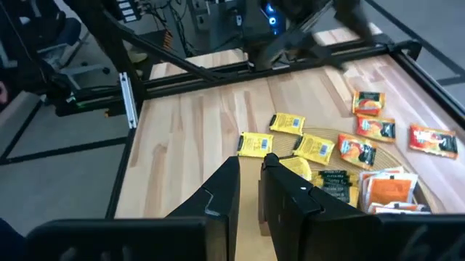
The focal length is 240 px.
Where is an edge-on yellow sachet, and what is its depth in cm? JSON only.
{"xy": [256, 142], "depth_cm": 53.0}
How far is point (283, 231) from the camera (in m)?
0.07
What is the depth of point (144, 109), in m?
0.69
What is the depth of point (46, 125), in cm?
208.8
